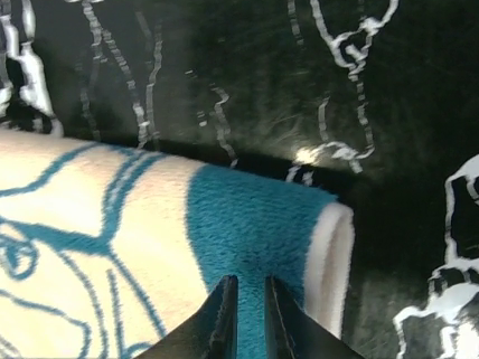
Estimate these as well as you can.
Input: how much to nudge the hand left or right for the towel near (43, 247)
Roughly is fine.
Output: 10cm to the left
Input: What's the along-axis gap between the gripper tips and the towel? Roughly is fine.
Output: Around 5cm
